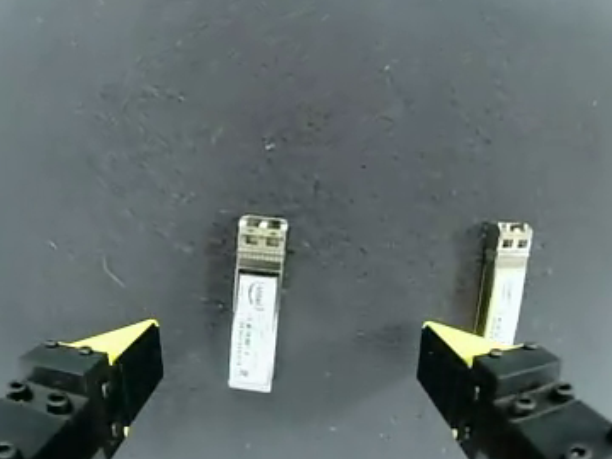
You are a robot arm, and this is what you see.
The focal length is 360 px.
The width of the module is 1.4 centimeters.
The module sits 10.1 centimeters from the camera.
